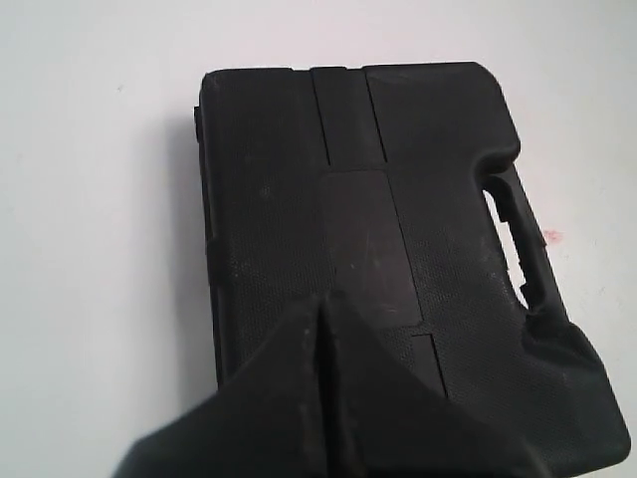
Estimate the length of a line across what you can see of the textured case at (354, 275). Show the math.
Real span ≈ 21.2 cm
Edges: (212, 288), (547, 259)
Span in the image = √((547 − 212)² + (288 − 259)²) = 336 px
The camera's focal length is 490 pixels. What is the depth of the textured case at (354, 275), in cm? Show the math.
Depth = focal length × real span ÷ span in the image = 490 × 21.2 ÷ 336 = 30.9 cm
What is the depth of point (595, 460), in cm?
25.5
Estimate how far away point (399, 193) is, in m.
0.300
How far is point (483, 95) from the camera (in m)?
0.343
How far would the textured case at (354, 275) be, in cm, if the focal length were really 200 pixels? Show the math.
Depth = focal length × real span ÷ span in the image = 200 × 21.2 ÷ 336 = 12.6 cm
